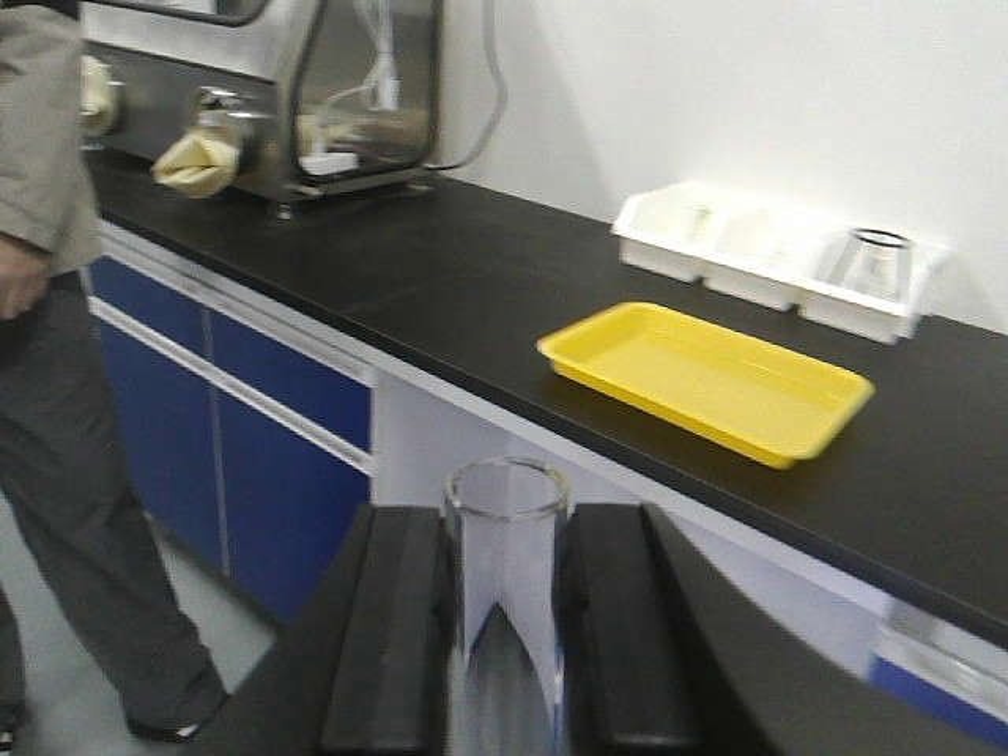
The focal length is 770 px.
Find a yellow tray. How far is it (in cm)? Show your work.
Pixel: (772, 402)
Opposite edges: (559, 330), (840, 429)
Size in the image = sqrt((840 - 559)^2 + (429 - 330)^2) = 298 px
Real size: about 34.1 cm
Depth = focal length * real size / size in the image = 770 * 34.1 / 298 = 88.1 cm
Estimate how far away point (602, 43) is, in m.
1.512
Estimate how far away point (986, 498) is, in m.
0.793
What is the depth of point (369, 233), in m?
1.385
